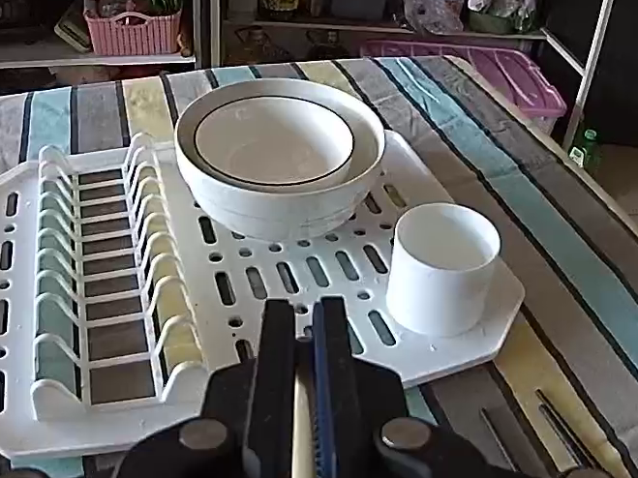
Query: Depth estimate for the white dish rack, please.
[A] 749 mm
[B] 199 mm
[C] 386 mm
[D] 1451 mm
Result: [C]
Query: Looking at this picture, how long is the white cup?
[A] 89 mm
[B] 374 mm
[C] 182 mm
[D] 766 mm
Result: [A]
